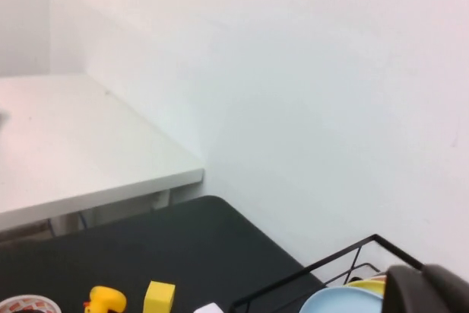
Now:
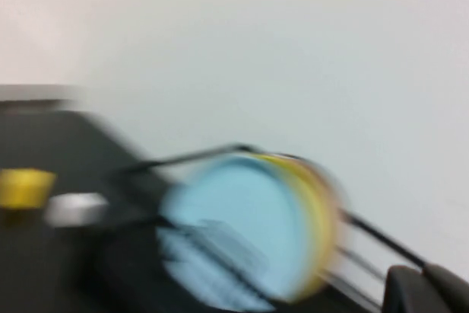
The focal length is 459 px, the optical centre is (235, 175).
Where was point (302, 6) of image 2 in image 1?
[414, 91]
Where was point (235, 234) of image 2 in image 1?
out of view
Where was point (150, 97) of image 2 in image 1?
[265, 183]
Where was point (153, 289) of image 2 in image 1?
out of view
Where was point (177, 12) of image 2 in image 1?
[283, 101]
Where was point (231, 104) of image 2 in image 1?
[346, 192]
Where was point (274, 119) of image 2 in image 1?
[395, 210]
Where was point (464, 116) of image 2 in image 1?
out of view
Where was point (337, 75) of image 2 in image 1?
[463, 165]
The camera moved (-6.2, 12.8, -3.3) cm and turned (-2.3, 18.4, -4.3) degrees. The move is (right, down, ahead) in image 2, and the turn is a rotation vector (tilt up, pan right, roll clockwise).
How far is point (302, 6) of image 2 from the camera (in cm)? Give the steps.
In image 1: (414, 91)
Lens distortion: small
Corrected for the turn = (414, 91) rotated by (2.3, -18.4, 4.3) degrees = (265, 86)
Parallax in y = 86 - 6 = 80 px
Pixels from centre = 86 - 175 = -89 px
Depth = (focal length * move down - pixels from centre * move ahead) / parallax = (459 * 12.8 - (-89) * (-3.3)) / 80 = (5875.2 - 293.7) / 80 = 5581.5 / 80 = 69.8 cm
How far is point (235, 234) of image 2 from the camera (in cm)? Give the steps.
In image 1: out of view, so can't triangulate
Depth by eye ≈ 60.2 cm
